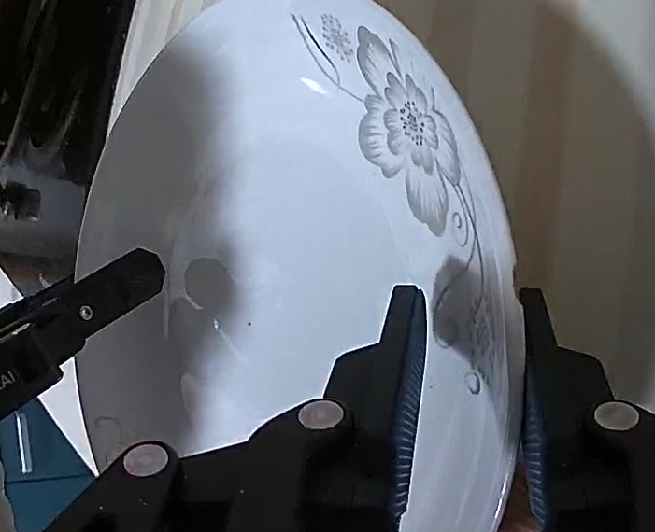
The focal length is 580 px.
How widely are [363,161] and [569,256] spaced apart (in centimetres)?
6.1

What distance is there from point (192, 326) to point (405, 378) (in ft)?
0.447

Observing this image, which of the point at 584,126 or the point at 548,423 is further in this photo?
the point at 584,126

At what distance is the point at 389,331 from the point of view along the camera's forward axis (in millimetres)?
101

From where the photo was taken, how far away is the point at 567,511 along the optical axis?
65mm

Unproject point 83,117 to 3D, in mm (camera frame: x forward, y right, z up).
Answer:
(404, -190, 102)

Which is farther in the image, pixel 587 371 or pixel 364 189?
pixel 364 189

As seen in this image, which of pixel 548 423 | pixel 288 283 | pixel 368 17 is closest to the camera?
pixel 548 423

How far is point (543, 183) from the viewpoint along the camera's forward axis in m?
0.149

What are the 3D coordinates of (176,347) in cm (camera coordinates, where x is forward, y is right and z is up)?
(21.6, -5.8, -3.2)

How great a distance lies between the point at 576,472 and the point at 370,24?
0.103 metres

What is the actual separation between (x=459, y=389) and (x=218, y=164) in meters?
0.113

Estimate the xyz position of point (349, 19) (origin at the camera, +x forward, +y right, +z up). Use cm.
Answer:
(13.2, 0.4, 5.9)

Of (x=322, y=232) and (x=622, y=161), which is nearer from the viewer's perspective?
(x=622, y=161)

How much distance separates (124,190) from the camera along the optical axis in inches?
8.32

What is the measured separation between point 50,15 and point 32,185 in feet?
0.652

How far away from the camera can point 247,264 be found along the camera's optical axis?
0.627 ft

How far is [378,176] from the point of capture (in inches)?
5.83

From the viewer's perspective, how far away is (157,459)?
77 millimetres

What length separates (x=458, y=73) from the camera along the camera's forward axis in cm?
16.8

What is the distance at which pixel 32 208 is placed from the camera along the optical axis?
50.4 centimetres

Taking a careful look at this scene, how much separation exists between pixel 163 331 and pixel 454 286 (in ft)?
0.426

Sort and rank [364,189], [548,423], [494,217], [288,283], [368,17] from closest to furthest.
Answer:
1. [548,423]
2. [494,217]
3. [368,17]
4. [364,189]
5. [288,283]
